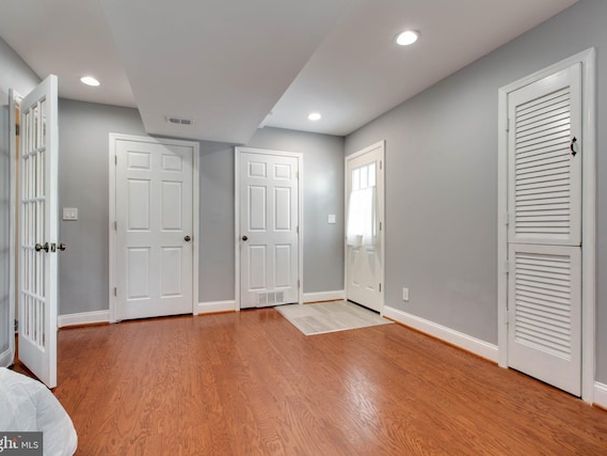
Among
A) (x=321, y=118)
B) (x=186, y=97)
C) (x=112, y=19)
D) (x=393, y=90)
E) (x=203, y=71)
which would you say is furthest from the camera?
(x=321, y=118)

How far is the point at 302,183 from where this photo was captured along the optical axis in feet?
14.2

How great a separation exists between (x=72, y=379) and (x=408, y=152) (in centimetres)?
350

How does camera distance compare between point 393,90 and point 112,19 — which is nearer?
point 112,19

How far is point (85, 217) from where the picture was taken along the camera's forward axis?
3437 millimetres

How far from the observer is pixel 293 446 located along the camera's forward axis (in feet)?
4.90

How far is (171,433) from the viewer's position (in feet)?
5.29

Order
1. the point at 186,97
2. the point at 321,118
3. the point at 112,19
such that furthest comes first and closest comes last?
the point at 321,118, the point at 186,97, the point at 112,19

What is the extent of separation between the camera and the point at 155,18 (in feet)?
5.48

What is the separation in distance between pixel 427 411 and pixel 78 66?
3.70m

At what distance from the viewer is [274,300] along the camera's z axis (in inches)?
164

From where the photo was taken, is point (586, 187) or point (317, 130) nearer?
point (586, 187)

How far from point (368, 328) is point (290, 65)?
2569 mm

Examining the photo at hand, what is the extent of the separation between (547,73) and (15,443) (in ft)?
10.9

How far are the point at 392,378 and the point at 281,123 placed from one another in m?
3.21

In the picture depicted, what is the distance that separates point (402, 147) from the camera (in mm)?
3409

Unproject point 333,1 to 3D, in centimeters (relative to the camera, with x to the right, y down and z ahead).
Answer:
(15, -111, 152)

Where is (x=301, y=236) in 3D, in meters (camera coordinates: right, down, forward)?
(-0.02, 0.12, 4.30)

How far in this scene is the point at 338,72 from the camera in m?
2.73

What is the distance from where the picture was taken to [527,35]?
7.08 feet

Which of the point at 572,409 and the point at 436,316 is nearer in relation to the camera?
the point at 572,409

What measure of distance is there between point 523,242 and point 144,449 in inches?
103

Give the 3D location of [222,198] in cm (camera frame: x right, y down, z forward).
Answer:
(-102, -38, 396)
